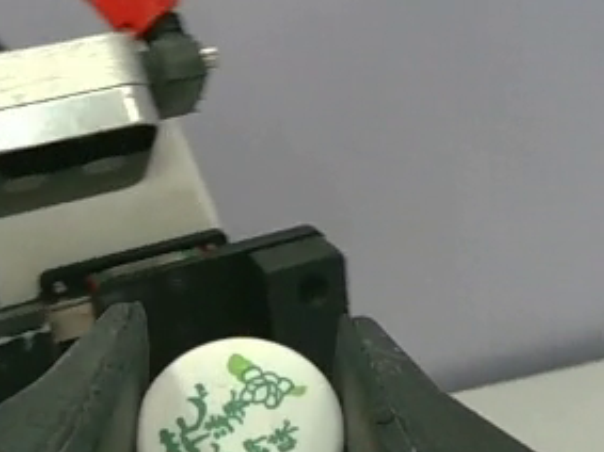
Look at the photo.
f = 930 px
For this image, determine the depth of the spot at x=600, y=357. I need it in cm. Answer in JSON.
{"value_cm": 82.5}

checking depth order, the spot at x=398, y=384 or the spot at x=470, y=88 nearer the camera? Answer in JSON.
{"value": "spot at x=398, y=384"}

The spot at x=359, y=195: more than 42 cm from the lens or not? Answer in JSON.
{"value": true}

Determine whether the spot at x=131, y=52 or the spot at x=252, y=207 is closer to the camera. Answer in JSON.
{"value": "spot at x=131, y=52"}

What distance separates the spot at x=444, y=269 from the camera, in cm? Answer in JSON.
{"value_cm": 74.7}

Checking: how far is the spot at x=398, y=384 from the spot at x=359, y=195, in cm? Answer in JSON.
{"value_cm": 58.3}

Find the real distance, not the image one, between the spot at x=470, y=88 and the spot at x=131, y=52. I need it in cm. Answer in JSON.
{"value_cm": 47.7}

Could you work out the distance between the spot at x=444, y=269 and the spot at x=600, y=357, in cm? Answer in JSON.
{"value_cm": 18.6}

